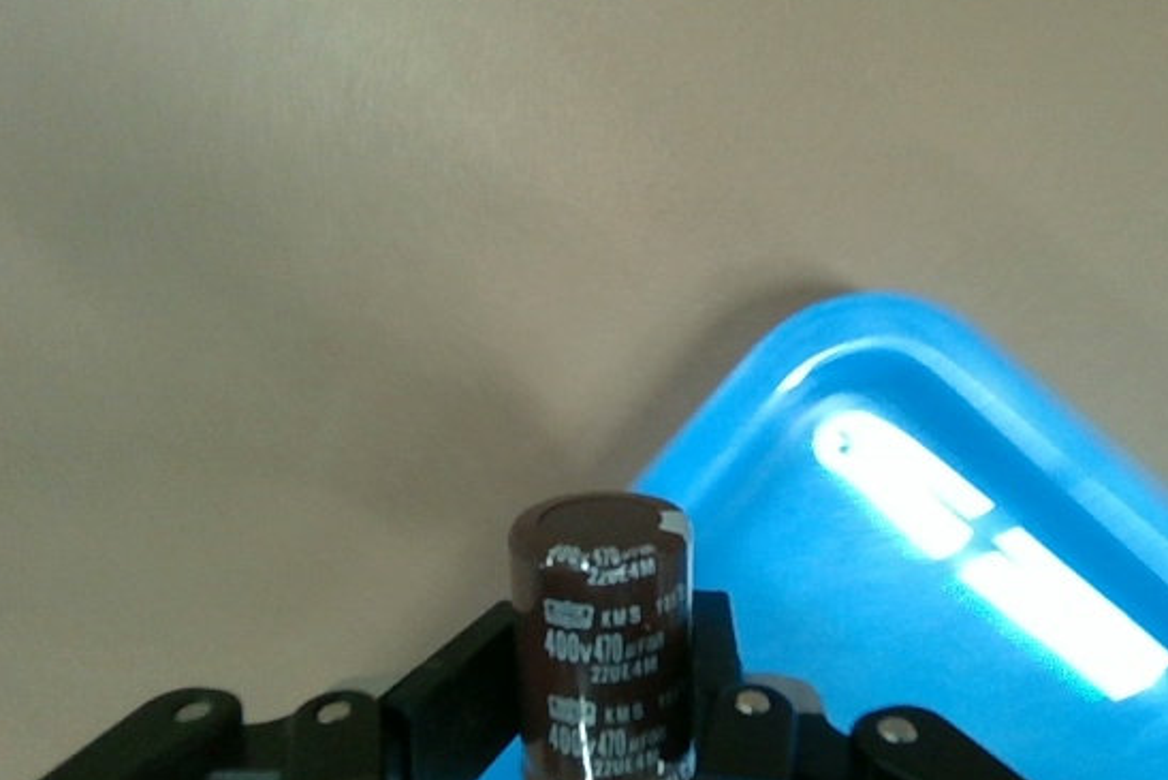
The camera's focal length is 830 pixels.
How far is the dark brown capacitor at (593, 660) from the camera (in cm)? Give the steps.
Real size ≈ 2.7 cm
Opposite edges: (517, 660), (690, 660)
Apparent size = 690 - 517 = 173 px
Distance = focal length · real size / apparent size = 830 · 2.7 / 173 = 13.0 cm
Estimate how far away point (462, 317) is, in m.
0.221
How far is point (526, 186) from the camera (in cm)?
22.1
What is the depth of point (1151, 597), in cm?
21.0
